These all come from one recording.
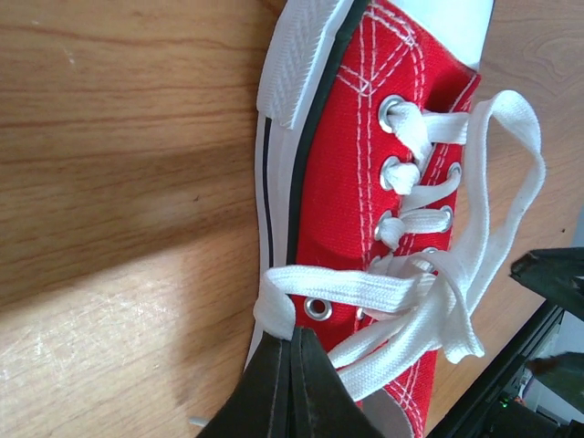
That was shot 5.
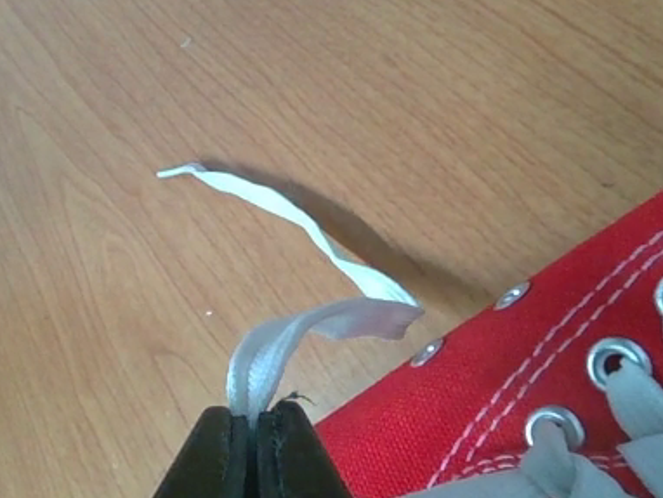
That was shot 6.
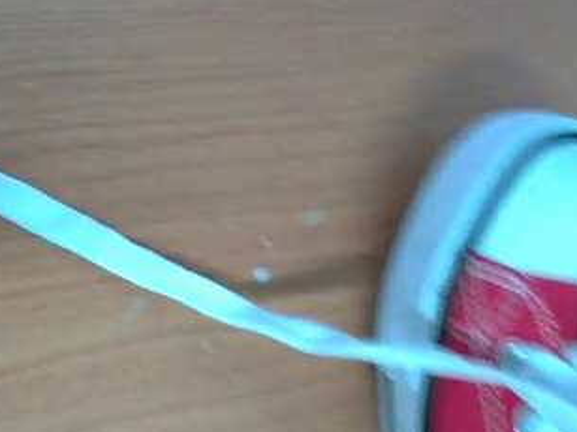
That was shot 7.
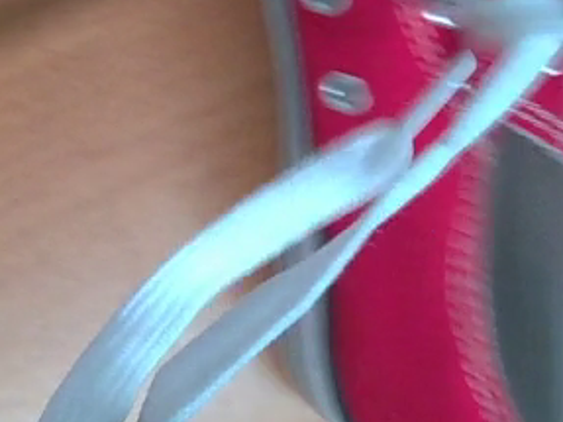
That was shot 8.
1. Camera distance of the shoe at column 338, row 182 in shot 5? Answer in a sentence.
The camera sees the shoe at column 338, row 182 in shot 5 at a depth of 9.8 cm.
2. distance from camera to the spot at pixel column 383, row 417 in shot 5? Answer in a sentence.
The spot at pixel column 383, row 417 in shot 5 is at a depth of 12.5 cm.
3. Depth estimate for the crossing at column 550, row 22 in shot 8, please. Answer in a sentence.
The range from the camera to the crossing at column 550, row 22 in shot 8 is 15.3 cm.
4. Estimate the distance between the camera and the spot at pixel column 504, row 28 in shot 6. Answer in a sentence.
The picture puts the spot at pixel column 504, row 28 in shot 6 at a depth of 19.1 cm.
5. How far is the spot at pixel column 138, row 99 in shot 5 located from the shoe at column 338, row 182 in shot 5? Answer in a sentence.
The Euclidean distance from the spot at pixel column 138, row 99 in shot 5 to the shoe at column 338, row 182 in shot 5 measures 5.8 cm.
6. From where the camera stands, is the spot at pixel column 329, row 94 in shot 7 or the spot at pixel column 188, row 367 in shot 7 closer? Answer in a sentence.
Looking at the spot at pixel column 329, row 94 in shot 7 and the spot at pixel column 188, row 367 in shot 7, what sits nearer the lens is the spot at pixel column 188, row 367 in shot 7.
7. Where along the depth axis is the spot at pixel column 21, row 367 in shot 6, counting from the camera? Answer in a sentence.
The picture puts the spot at pixel column 21, row 367 in shot 6 at a depth of 29.5 cm.
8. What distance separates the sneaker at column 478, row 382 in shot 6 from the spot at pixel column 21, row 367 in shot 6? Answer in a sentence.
The vector from the sneaker at column 478, row 382 in shot 6 to the spot at pixel column 21, row 367 in shot 6 has a length of 23.4 cm.
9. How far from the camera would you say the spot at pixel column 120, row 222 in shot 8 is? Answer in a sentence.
The range from the camera to the spot at pixel column 120, row 222 in shot 8 is 18.7 cm.
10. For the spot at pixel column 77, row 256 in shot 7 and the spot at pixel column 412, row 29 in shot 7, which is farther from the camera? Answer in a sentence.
Ranking the spot at pixel column 77, row 256 in shot 7 and the spot at pixel column 412, row 29 in shot 7 by depth, the farther comes out as the spot at pixel column 412, row 29 in shot 7.
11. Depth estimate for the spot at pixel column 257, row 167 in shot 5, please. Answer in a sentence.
The z-distance from the camera to the spot at pixel column 257, row 167 in shot 5 is 12.1 cm.
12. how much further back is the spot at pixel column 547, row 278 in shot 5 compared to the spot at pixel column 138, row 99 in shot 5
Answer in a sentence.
The additional distance from the camera to the spot at pixel column 547, row 278 in shot 5, beyond the spot at pixel column 138, row 99 in shot 5, is 5.4 cm.
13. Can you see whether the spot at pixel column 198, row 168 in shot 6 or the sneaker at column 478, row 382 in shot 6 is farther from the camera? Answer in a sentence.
From the camera's viewpoint, the farther of the spot at pixel column 198, row 168 in shot 6 and the sneaker at column 478, row 382 in shot 6 is the spot at pixel column 198, row 168 in shot 6.
